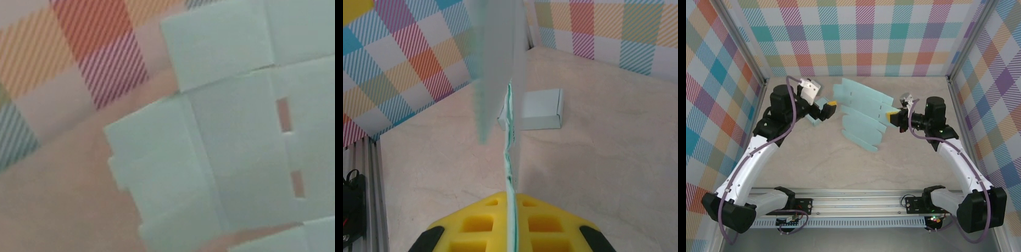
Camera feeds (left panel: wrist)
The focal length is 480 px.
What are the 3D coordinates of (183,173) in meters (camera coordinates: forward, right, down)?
(0.231, 0.008, 0.022)

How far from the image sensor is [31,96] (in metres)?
0.598

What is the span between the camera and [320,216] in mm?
248

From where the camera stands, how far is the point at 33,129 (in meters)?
0.624

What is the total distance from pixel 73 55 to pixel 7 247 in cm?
23.1

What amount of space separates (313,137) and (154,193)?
0.261 ft

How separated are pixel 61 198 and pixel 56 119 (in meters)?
0.113

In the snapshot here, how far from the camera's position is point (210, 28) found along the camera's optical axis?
0.194 m

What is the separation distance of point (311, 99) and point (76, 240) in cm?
38.3

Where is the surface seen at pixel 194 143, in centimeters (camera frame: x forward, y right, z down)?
(22.5, 1.3, 0.8)

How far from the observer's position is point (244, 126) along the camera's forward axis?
8.64 inches

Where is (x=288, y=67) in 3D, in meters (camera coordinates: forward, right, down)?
(0.202, 0.052, -0.025)

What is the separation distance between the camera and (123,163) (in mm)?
218

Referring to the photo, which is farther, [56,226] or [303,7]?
[56,226]

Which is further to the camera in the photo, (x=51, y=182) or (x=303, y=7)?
(x=51, y=182)

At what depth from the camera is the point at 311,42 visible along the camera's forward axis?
0.195 meters

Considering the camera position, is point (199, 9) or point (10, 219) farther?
point (10, 219)

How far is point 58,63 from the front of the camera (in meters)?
0.596

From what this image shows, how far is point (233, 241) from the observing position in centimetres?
48.9

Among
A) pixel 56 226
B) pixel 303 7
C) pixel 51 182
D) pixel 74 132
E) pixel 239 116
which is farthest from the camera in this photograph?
pixel 74 132

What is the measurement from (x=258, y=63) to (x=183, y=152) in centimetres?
5.6

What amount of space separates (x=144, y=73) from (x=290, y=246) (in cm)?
46.0

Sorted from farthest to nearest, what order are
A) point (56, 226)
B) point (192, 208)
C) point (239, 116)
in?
point (56, 226)
point (192, 208)
point (239, 116)
